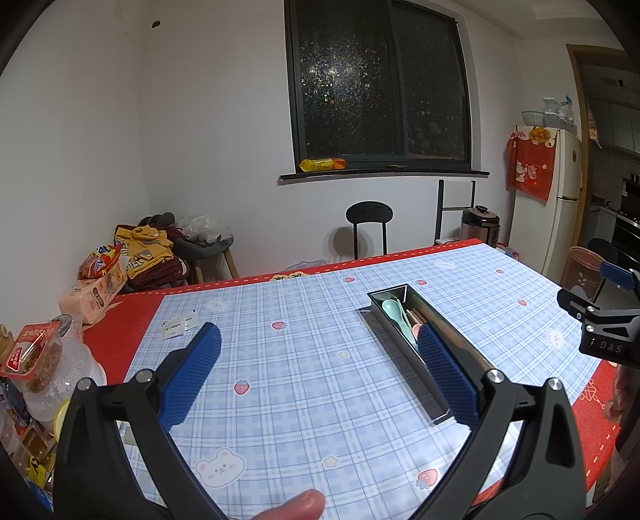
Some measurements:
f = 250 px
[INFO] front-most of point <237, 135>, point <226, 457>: point <226, 457>
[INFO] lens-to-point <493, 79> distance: 1.2 meters
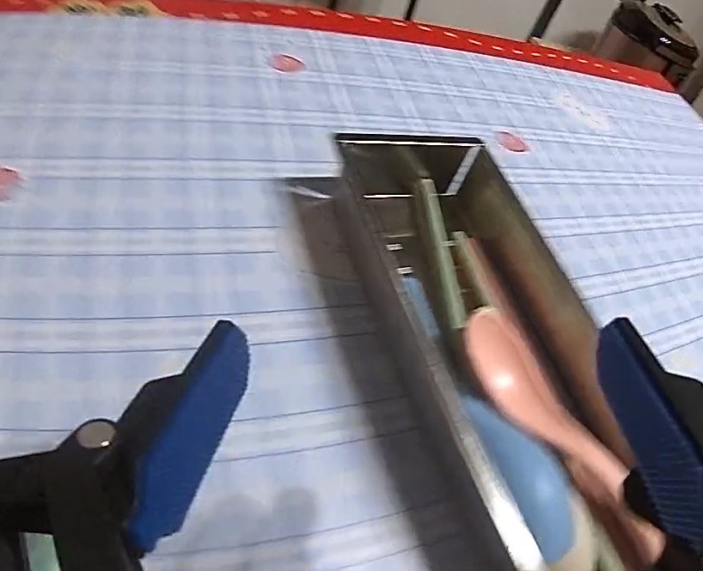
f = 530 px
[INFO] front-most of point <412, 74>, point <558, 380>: point <558, 380>
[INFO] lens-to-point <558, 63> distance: 0.5 meters
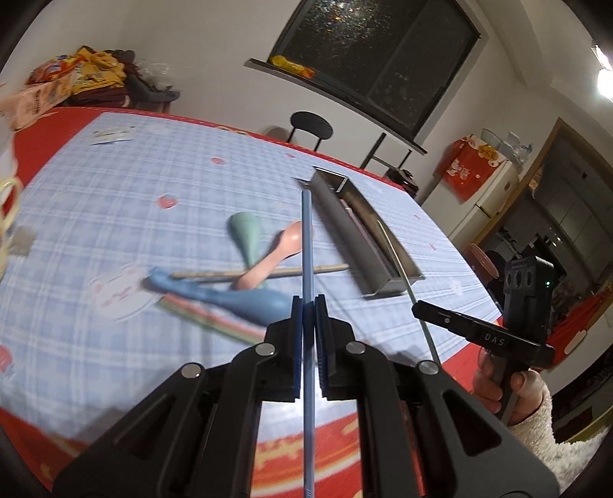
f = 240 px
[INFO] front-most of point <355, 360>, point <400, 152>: point <355, 360>
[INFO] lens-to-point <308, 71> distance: 1.0 meters
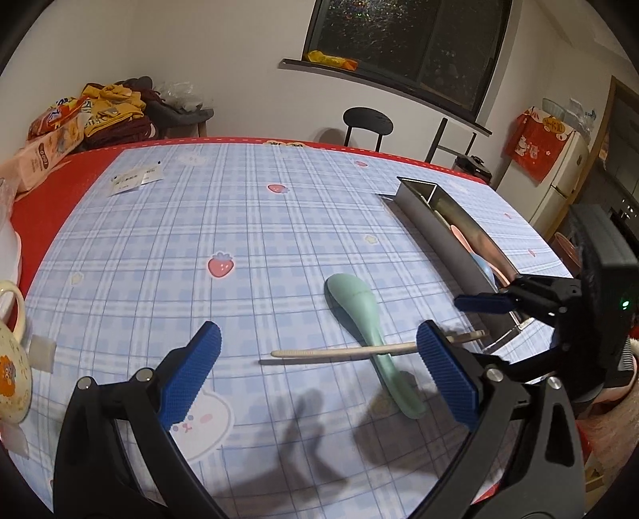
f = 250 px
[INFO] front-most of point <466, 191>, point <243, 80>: point <466, 191>
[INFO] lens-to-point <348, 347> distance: 0.2 meters
